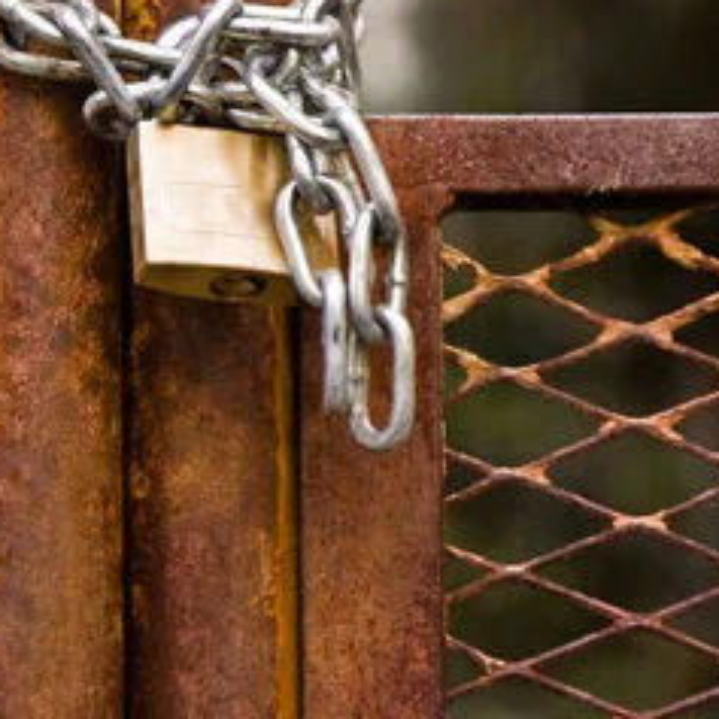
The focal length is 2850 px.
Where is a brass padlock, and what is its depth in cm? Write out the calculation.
Pixel: (213, 213)
Edges: (135, 128), (295, 304)
Size in pixels = sqrt((295 - 135)^2 + (304 - 128)^2) = 238 px
True size: about 5.3 cm
Distance = focal length * true size / size in pixels = 2850 * 5.3 / 238 = 63.5 cm
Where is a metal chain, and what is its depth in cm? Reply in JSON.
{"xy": [195, 92], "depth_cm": 64.1}
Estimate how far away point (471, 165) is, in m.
0.684
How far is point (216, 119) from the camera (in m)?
0.646
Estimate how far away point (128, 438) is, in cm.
69.5
